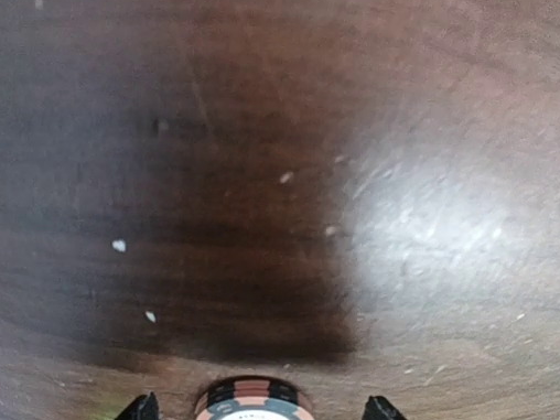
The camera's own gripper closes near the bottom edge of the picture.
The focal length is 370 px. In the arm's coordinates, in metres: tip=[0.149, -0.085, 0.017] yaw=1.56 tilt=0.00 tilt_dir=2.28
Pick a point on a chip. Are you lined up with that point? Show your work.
Chip: at (252, 418)
Spot straight below the gripper: (260, 387)
Gap right in the picture ≈ -0.003 m
Gap up in the picture ≈ -0.013 m
Picture right, in the arm's axes = (cos(yaw), sin(yaw)) = (cos(1.56), sin(1.56)) = (0.011, 1.000)
Picture up, in the arm's axes = (-sin(yaw), cos(yaw)) = (-1.000, 0.011)
Move = gap right × picture right + gap up × picture up = -0.003 × (0.011, 1.000) + (-0.013) × (-1.000, 0.011) = (0.013, -0.003) m
Goal = tip + move = (0.149, -0.085) + (0.013, -0.003) = (0.162, -0.088) m
Length of the move = √(0.013² + (-0.003)²) = 0.013 m
Lined up (within 0.02 m)? 0.013 < 0.02, so yes
